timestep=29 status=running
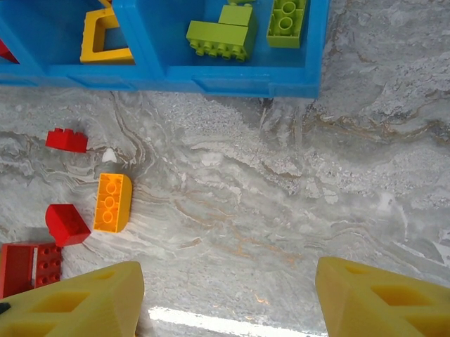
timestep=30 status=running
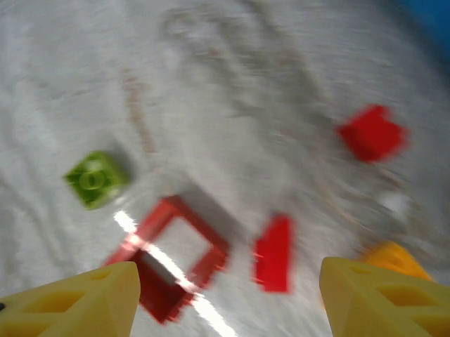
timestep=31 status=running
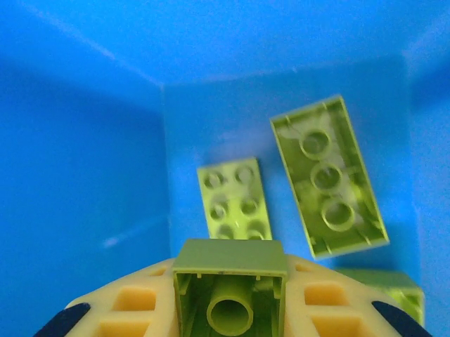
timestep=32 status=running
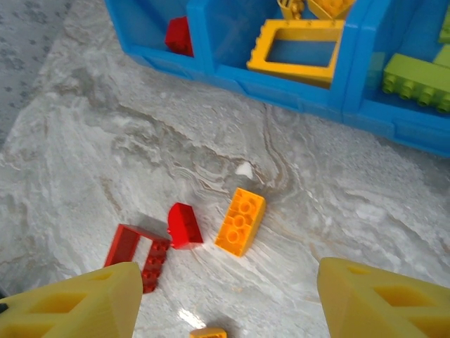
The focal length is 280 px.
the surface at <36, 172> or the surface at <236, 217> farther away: the surface at <36, 172>
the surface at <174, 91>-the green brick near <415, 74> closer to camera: the green brick near <415, 74>
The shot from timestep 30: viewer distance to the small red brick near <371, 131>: 169mm
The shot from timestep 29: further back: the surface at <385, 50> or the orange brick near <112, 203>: the orange brick near <112, 203>
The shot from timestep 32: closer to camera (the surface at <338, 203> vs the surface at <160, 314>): the surface at <338, 203>
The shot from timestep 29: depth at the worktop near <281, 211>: 267mm
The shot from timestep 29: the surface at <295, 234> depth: 261mm
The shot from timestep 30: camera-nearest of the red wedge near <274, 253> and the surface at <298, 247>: the red wedge near <274, 253>
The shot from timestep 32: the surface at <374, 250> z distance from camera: 241mm
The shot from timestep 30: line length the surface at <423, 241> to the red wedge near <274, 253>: 112mm
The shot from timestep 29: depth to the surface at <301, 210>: 262mm
